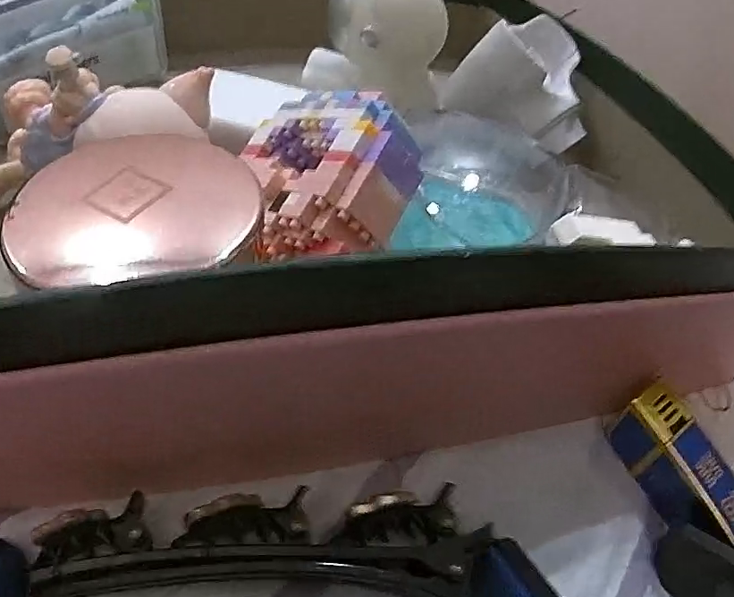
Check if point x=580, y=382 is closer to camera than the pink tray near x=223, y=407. no
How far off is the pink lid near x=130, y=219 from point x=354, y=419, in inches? ~2.2 inches
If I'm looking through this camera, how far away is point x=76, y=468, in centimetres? About 8.8 centimetres.
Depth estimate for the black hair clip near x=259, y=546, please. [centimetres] The camera is 9.2 centimetres from the black hair clip near x=259, y=546.
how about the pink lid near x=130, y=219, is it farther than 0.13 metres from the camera no
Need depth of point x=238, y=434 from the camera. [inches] Approximately 3.8 inches.
